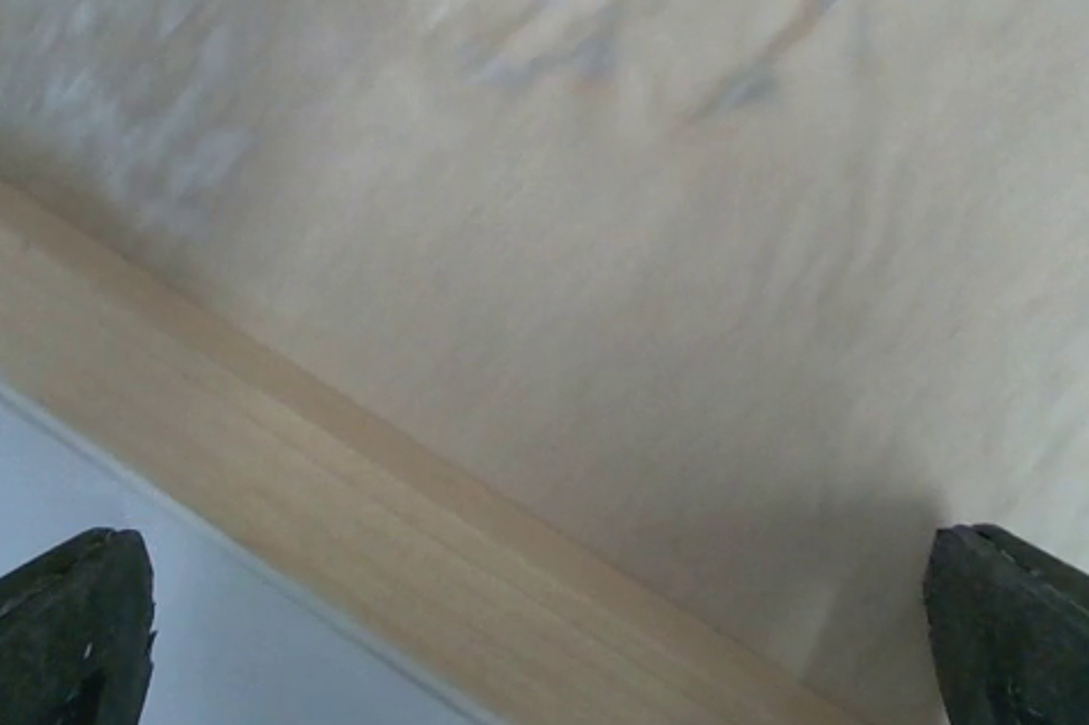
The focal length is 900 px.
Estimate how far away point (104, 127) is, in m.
0.11
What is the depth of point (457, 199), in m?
0.11
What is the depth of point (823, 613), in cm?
9.8
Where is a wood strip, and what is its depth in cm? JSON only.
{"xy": [597, 668], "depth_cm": 9.6}
